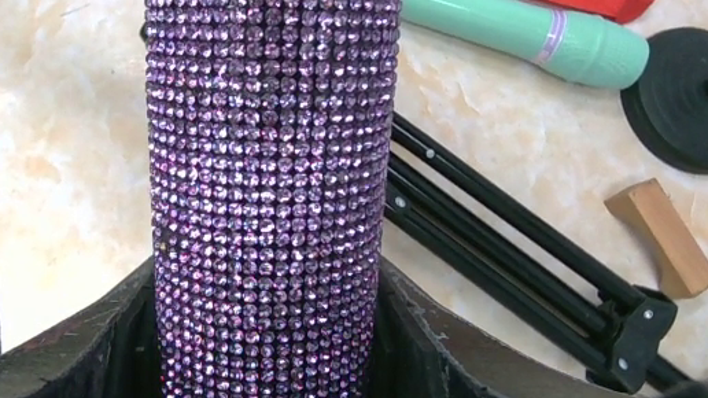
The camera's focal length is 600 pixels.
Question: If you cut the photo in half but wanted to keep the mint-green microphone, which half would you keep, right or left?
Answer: Right

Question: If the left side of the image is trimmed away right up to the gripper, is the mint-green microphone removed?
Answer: No

